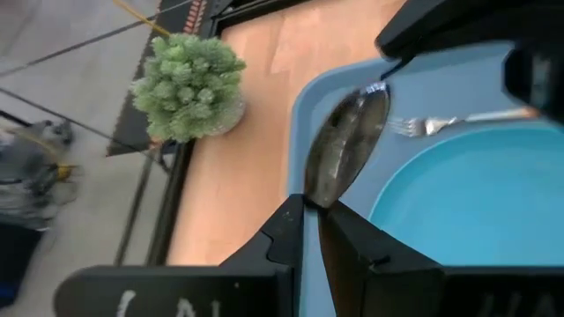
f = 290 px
To line up with the orange-handled fork near [440, 123], the gripper must shift right.
Judging by eye, the orange-handled fork near [440, 123] is 0.313 metres from the camera.
